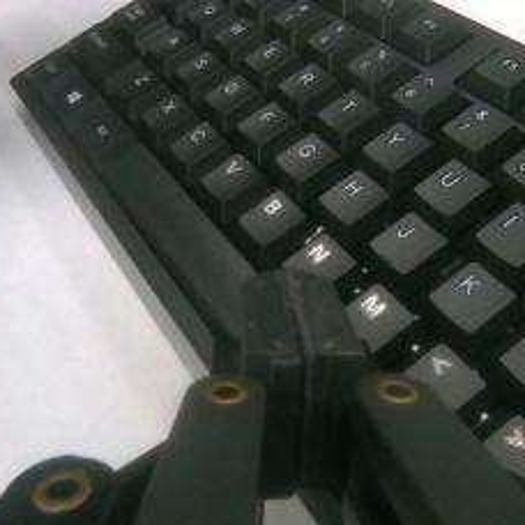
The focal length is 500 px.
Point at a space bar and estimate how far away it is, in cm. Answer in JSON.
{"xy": [208, 268], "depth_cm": 12.8}
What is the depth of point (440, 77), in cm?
14.1
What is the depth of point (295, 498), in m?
0.112
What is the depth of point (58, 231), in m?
0.169
